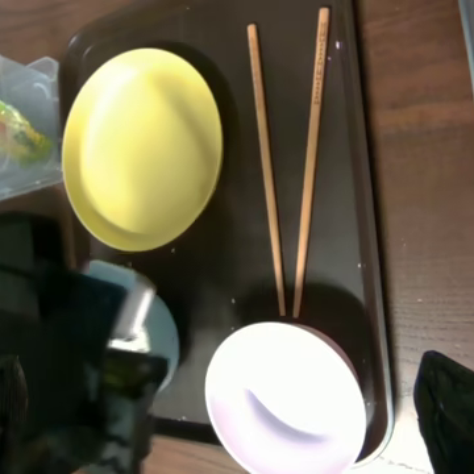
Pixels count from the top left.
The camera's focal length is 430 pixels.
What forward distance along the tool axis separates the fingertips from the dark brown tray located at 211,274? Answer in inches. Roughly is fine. Approximately 10 inches.
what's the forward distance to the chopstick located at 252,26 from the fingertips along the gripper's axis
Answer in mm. About 316 millimetres along the axis.
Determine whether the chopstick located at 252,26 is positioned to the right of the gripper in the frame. Yes.
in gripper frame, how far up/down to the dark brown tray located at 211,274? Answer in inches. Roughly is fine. Move the gripper 5 inches down.
